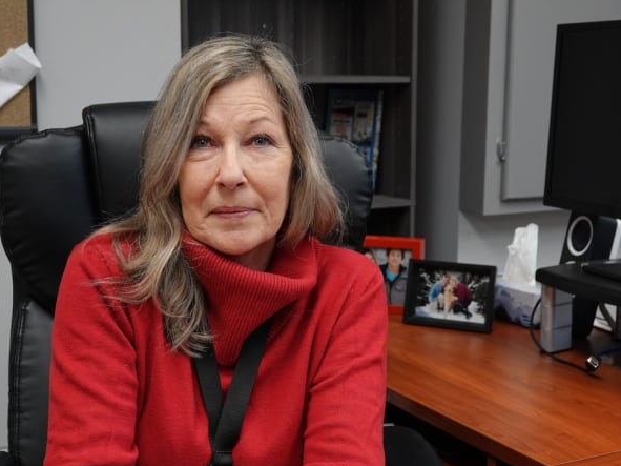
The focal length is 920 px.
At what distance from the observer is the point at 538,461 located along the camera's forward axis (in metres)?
1.34

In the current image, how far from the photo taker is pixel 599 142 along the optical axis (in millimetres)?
1789

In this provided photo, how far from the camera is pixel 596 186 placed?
5.93ft

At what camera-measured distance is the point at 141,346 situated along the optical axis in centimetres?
132

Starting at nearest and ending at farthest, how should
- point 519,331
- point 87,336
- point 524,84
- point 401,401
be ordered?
point 87,336, point 401,401, point 519,331, point 524,84

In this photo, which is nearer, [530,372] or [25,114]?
[530,372]

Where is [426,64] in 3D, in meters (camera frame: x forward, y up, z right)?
(2.92, 0.53, 0.37)

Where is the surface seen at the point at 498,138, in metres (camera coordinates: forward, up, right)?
(2.70, 0.28, 0.55)

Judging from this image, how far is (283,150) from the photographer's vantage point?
4.45 ft

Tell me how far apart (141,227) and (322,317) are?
31 centimetres

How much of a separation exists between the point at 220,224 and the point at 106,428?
0.32 meters

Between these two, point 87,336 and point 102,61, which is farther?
point 102,61

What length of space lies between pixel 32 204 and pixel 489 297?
101 centimetres

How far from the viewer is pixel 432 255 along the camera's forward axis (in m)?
2.95

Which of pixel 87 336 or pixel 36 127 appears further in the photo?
pixel 36 127

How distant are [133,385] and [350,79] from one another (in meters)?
1.54

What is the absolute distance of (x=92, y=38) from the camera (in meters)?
2.28

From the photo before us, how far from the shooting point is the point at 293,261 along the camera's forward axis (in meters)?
1.43

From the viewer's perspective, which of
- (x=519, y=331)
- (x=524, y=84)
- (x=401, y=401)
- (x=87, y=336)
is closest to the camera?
(x=87, y=336)

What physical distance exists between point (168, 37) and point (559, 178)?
1068 mm

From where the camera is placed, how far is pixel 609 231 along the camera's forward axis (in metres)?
1.92

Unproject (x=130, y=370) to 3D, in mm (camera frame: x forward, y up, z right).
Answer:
(1298, -194, -253)

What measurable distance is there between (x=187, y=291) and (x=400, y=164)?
1.57m
